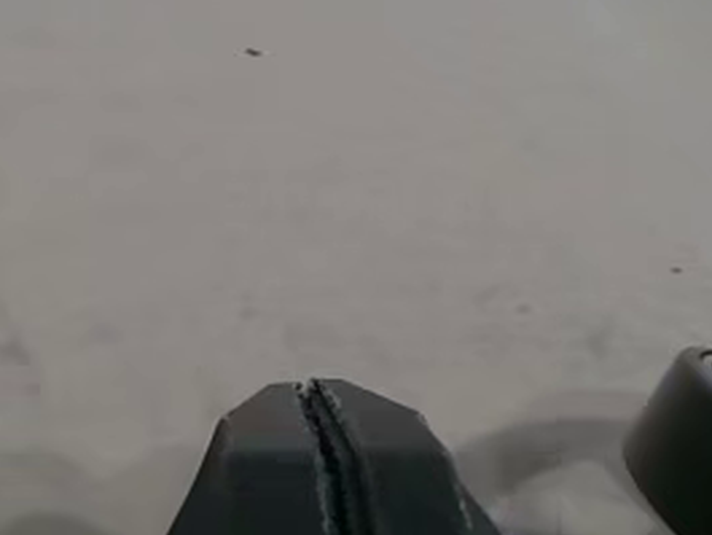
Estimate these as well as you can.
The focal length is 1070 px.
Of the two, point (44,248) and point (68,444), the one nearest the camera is point (68,444).
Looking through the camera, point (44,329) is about 143 mm away.
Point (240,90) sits 235 mm from the camera.
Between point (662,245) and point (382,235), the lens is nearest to point (382,235).
